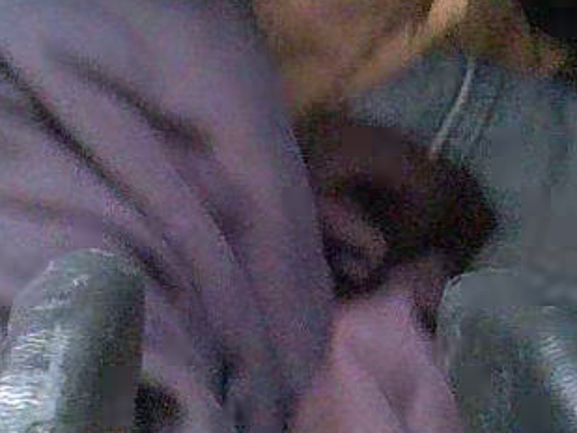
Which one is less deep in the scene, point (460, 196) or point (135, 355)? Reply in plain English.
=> Looks like point (135, 355).
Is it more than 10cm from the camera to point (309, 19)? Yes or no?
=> Yes
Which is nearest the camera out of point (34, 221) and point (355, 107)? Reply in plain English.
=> Point (34, 221) is closest.
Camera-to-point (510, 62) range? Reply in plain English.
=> It's roughly 32.1cm from the lens.
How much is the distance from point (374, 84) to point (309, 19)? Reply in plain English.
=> Best guess: 3.6cm.
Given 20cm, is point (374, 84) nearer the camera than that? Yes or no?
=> No
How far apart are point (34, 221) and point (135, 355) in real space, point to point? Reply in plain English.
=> roughly 8.0cm
